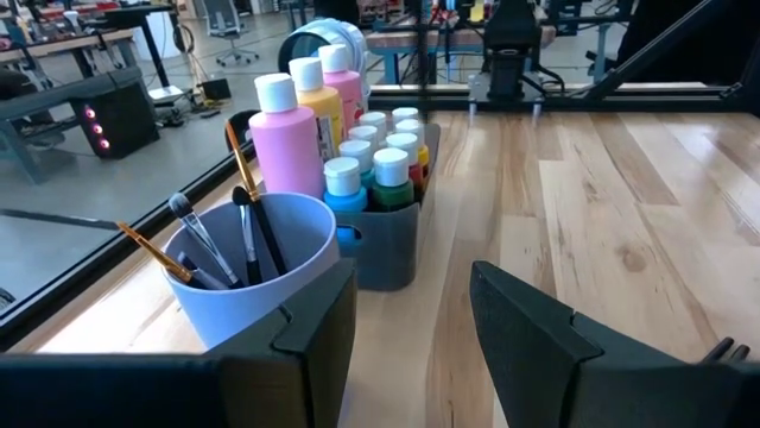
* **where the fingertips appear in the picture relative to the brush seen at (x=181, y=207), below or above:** below
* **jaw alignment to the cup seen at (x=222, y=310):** 70 millimetres left / 27 millimetres down
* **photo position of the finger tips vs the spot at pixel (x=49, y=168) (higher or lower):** lower
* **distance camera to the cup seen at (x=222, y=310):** 144 millimetres
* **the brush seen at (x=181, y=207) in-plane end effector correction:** 99 millimetres left / 2 millimetres up
